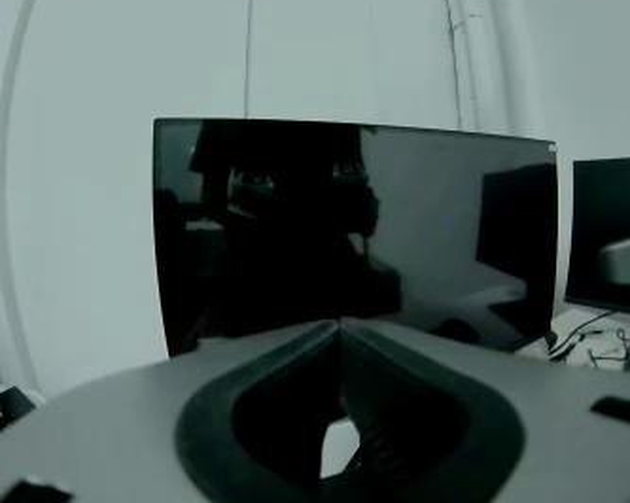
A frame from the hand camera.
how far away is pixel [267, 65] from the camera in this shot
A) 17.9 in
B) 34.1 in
A) 17.9 in
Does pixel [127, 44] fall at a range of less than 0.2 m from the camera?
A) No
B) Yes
A) No
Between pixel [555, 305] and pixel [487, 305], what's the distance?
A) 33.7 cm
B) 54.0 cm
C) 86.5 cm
B) 54.0 cm
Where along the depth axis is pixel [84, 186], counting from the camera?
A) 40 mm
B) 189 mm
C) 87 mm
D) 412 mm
D) 412 mm
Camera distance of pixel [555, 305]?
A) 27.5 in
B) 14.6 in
A) 27.5 in
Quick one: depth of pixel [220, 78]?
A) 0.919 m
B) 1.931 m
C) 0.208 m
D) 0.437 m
D) 0.437 m
